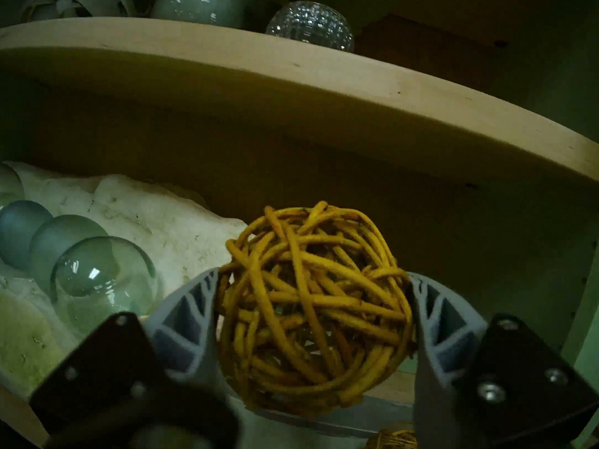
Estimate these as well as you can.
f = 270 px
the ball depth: 82 mm.
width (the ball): 66 mm.
